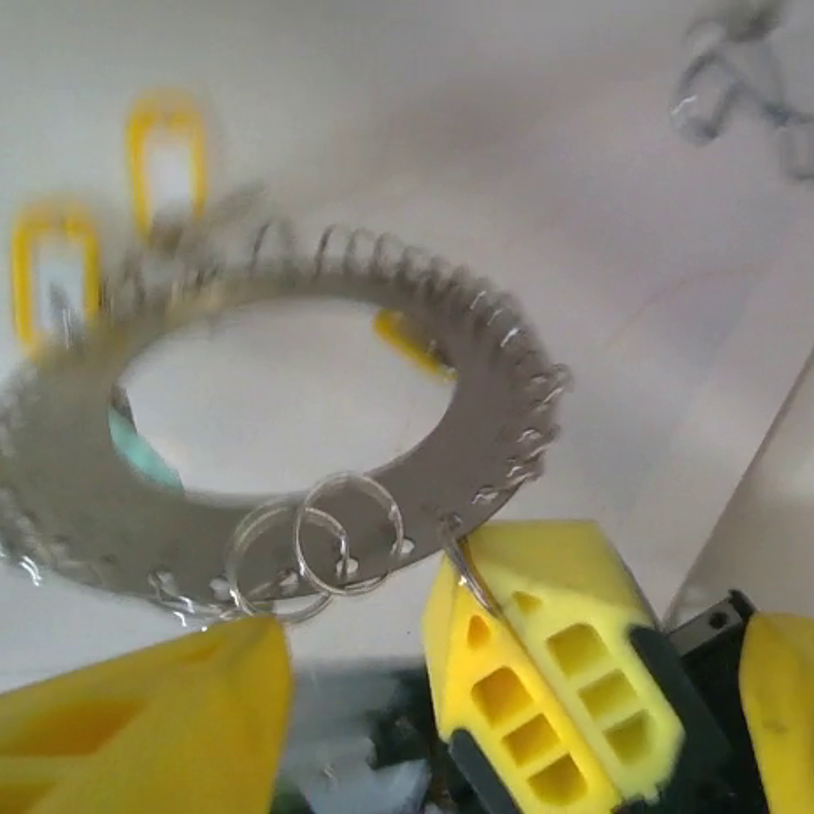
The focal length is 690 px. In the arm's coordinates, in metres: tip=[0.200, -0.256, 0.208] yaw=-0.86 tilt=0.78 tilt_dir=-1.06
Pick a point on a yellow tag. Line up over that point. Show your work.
Yellow tag: at (64, 225)
Spot straight below the gripper: (79, 263)
Gap right in the picture ≈ -0.001 m
Gap up in the picture ≈ 0.013 m
Picture right, in the arm's axes = (cos(yaw), sin(yaw)) = (cos(-0.86), sin(-0.86)) = (0.652, -0.758)
Picture up, in the arm's axes = (-sin(yaw), cos(yaw)) = (0.758, 0.652)
Move = gap right × picture right + gap up × picture up = -0.001 × (0.652, -0.758) + 0.013 × (0.758, 0.652) = (0.009, 0.009) m
Target = tip + move = (0.200, -0.256) + (0.009, 0.009) = (0.209, -0.247) m
Distance to move = √(0.009² + 0.009²) = 0.013 m
Lined up before moving (within 0.02 m)? 0.013 < 0.02, so yes
